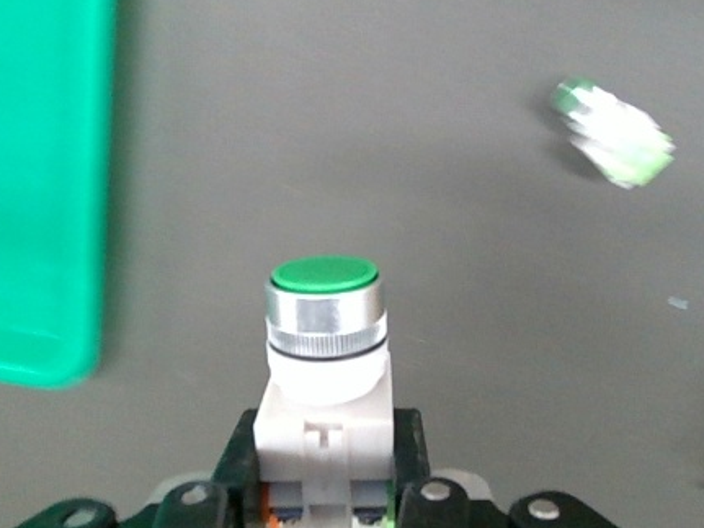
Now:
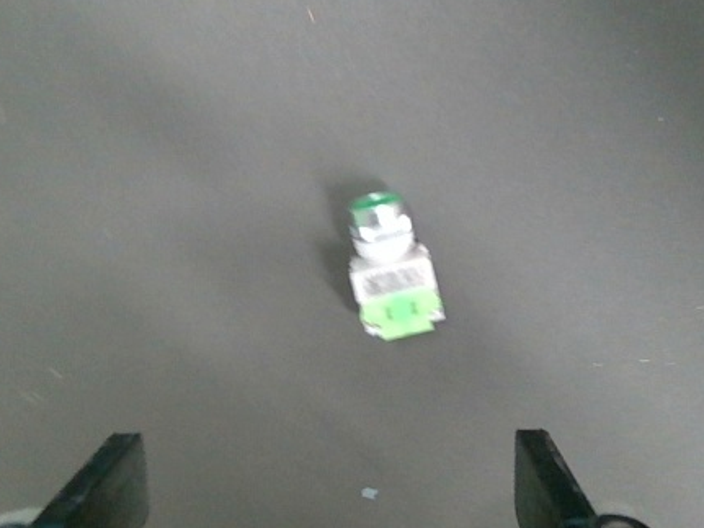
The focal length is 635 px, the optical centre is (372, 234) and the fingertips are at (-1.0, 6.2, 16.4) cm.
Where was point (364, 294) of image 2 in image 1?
[604, 159]
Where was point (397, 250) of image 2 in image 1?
[609, 115]
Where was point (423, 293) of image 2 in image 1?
[647, 135]
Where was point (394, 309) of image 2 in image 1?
[631, 159]
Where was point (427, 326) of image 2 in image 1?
[667, 158]
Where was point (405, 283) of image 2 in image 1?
[628, 135]
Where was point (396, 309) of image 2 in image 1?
[632, 158]
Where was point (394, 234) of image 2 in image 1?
[597, 103]
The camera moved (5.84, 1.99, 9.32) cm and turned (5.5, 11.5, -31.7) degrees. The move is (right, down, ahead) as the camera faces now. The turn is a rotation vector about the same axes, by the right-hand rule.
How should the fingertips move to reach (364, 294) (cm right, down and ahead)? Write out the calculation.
Same point in image 1: (604, 159)
Lens distortion: small
Corrected for the turn = (604, 159) rotated by (-5.5, -11.5, 31.7) degrees = (462, 313)
Disparity in x = 462 − 364 = 98 px
Pixels from centre = 462 − 372 = 90 px
Depth = (focal length × move right − pixels from centre × move ahead) ÷ disparity = (635 × 5.84 − 90 × 9.32) ÷ 98 = (3708.4 − 838.8) ÷ 98 = 2869.6 ÷ 98 = 29.3 cm
Right of the camera = (x − centre x) × depth ÷ focal length = (364 − 372) × 29.3 ÷ 635 = -0.4 cm
Down from the camera = (y − centre y) × depth ÷ focal length = (294 − 234) × 29.3 ÷ 635 = 2.8 cm
From the fingertips = (right, down, depth) − fingertips = (-0.4, 2.8, 29.3) − (-1.0, 6.2, 16.4) = (0.6, -3.4, 12.9) cm
Between the fingers? no
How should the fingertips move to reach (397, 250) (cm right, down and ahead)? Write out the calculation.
Same point in image 1: (609, 115)
Lens distortion: small
Corrected for the turn = (609, 115) rotated by (-5.5, -11.5, 31.7) degrees = (486, 279)
Disparity in x = 486 − 397 = 89 px
Pixels from centre = 486 − 372 = 114 px
Depth = (focal length × move right − pixels from centre × move ahead) ÷ disparity = (635 × 5.84 − 114 × 9.32) ÷ 89 = (3708.4 − 1062.48) ÷ 89 = 2645.92 ÷ 89 = 29.7 cm
Right of the camera = (x − centre x) × depth ÷ focal length = (397 − 372) × 29.7 ÷ 635 = 1.2 cm
Down from the camera = (y − centre y) × depth ÷ focal length = (250 − 234) × 29.7 ÷ 635 = 0.7 cm
From the fingertips = (right, down, depth) − fingertips = (1.2, 0.7, 29.7) − (-1.0, 6.2, 16.4) = (2.2, -5.5, 13.3) cm
Between the fingers? no
